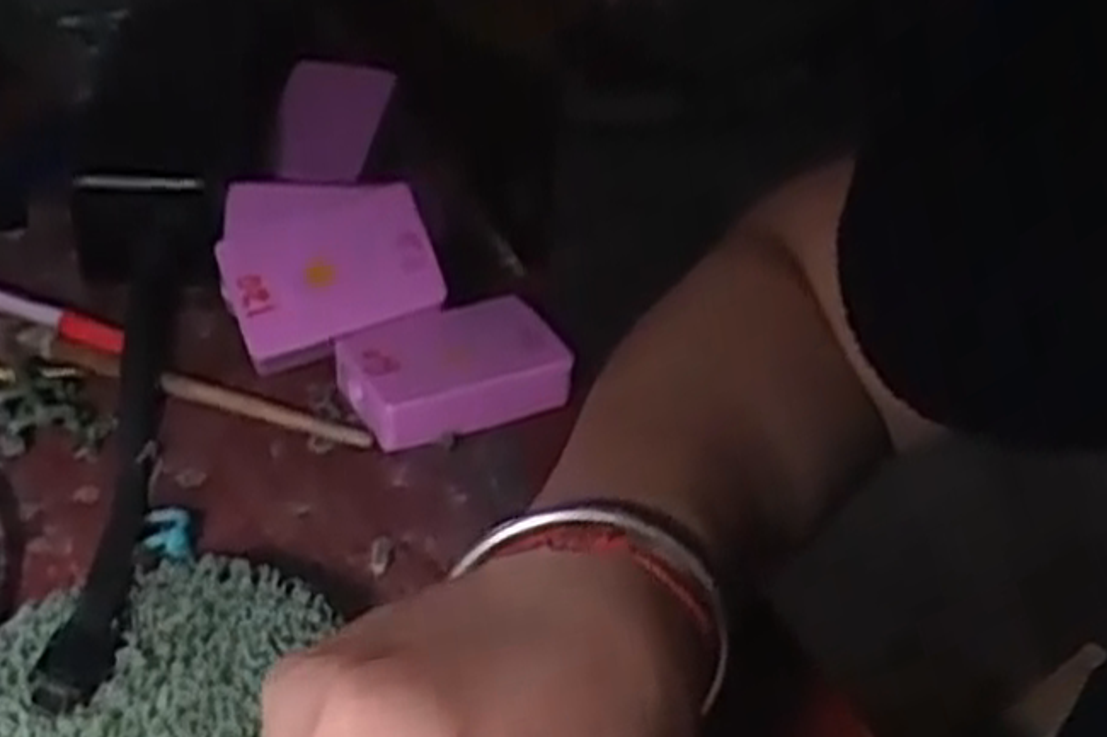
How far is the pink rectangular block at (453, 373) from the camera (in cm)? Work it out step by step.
Edges: (345, 397), (564, 343)
Real size: about 7.5 cm
Size in pixels = sqrt((564 - 345)^2 + (397 - 343)^2) = 226 px
Focal length: about 1330 px
Distance from the camera = focal length * real size / size in pixels = 1330 * 7.5 / 226 = 44.1 cm
